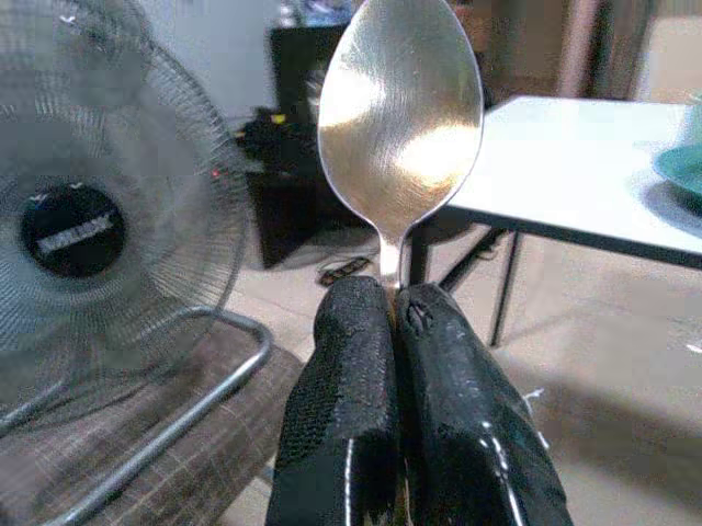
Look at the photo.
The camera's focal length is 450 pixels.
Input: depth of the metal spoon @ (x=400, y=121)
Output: Roughly 118 millimeters from the viewpoint.
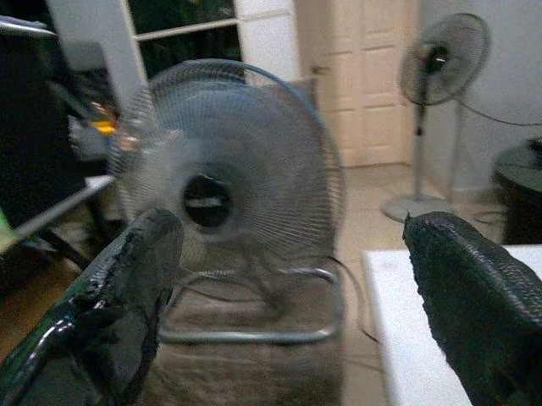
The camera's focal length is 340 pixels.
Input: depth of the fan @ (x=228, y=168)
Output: Roughly 525 millimeters from the viewpoint.
